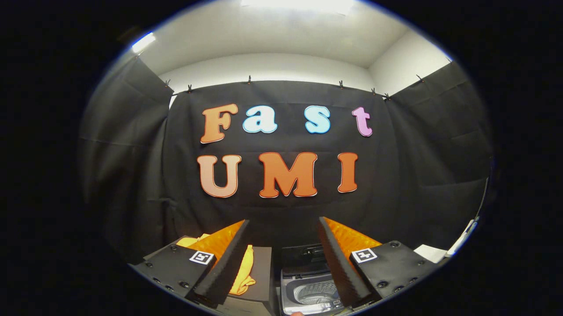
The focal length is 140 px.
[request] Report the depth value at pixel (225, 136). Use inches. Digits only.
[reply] 35.6
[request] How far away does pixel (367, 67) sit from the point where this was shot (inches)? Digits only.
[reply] 67.8
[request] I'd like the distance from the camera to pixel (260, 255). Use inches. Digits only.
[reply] 16.3
